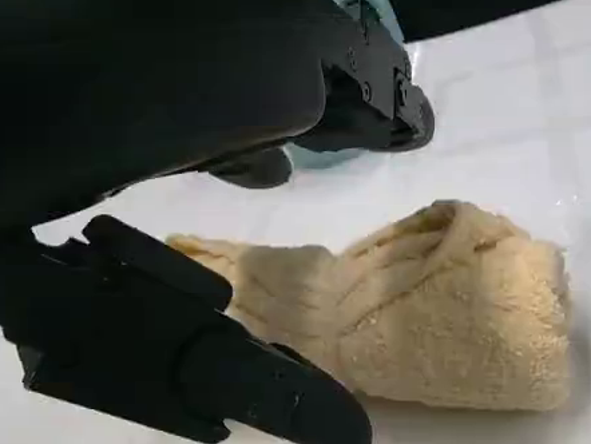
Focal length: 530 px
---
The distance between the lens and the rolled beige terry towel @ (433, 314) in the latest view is 0.156m.
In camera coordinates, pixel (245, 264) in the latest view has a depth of 0.198m.
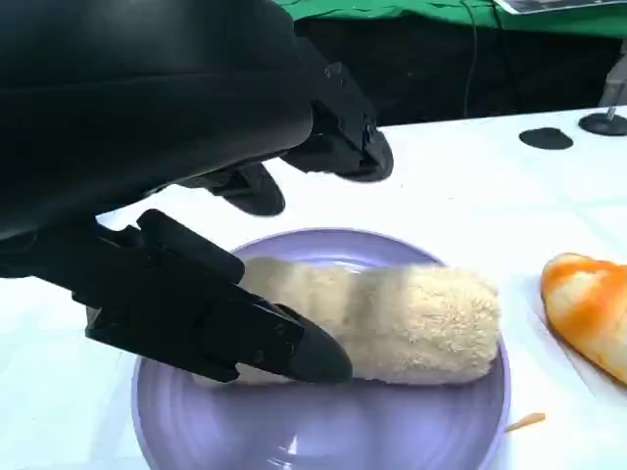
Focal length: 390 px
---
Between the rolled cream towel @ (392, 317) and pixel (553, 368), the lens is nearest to the rolled cream towel @ (392, 317).
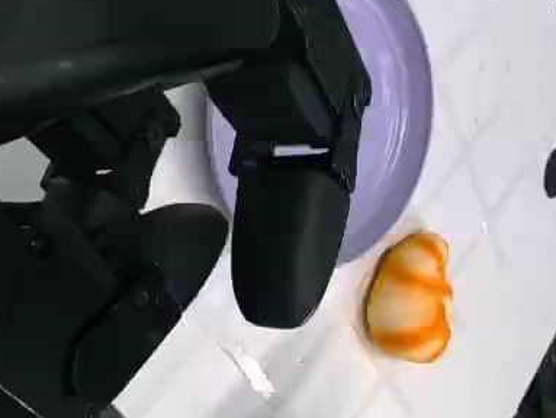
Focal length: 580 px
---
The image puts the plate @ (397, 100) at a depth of 0.411m.
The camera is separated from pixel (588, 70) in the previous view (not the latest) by 0.722m.
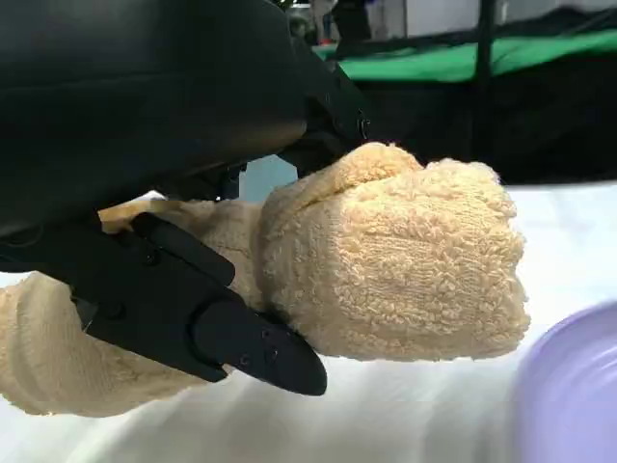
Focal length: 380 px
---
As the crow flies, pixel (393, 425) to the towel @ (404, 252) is 0.118m.
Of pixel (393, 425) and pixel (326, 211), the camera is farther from pixel (393, 425).
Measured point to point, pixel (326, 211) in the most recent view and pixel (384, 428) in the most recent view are 0.124m apart.
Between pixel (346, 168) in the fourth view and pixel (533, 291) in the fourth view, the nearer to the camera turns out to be pixel (346, 168) in the fourth view.
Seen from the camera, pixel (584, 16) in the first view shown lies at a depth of 0.368m.
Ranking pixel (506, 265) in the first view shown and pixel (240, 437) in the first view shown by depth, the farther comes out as pixel (240, 437) in the first view shown.
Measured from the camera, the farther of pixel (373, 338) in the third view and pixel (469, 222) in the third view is pixel (469, 222) in the third view.
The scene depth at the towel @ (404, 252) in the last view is 0.093m.
